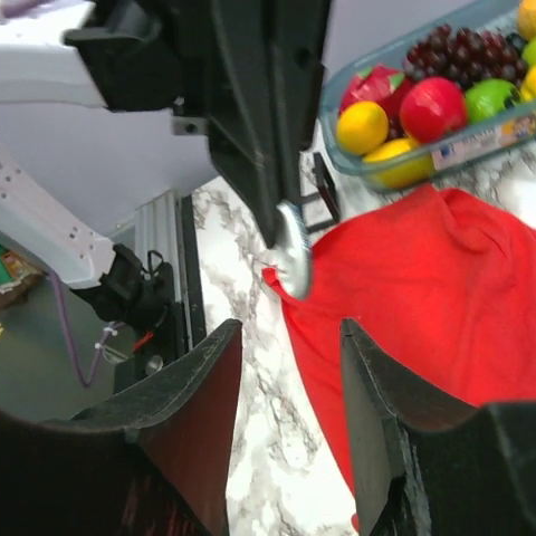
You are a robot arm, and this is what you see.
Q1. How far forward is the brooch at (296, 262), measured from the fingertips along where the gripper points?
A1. 1.3 inches.

